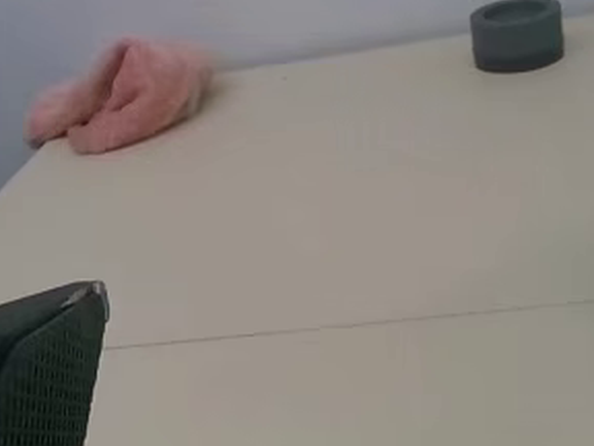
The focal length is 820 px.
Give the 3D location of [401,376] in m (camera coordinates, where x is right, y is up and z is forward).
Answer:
(0.040, -0.059, 0.313)

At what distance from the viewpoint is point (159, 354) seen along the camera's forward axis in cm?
36.3

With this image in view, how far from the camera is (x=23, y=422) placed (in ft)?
0.25

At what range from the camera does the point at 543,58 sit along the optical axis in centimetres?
57.1

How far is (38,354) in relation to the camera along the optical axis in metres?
0.08

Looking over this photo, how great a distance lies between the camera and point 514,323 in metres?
0.33

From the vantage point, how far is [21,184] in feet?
1.98

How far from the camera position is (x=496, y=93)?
1.831ft

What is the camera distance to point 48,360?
84mm

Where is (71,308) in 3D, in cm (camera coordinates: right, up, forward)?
(-2.6, -1.0, 9.4)

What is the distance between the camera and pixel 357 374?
12.60 inches

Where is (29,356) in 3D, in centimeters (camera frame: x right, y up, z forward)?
(-2.5, -1.3, 7.9)

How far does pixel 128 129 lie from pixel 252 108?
9.5 cm
